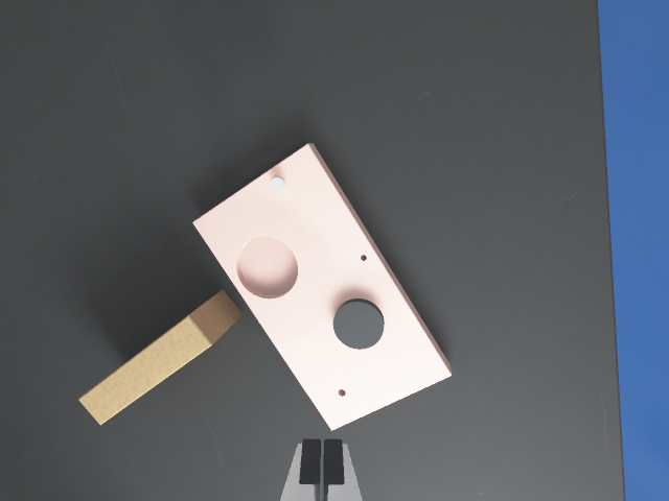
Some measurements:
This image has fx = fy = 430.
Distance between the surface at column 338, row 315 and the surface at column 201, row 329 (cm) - 9 centimetres
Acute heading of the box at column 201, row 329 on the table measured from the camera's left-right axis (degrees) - 38 degrees
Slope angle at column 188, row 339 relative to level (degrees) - 0 degrees
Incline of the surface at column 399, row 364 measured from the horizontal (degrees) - 0 degrees
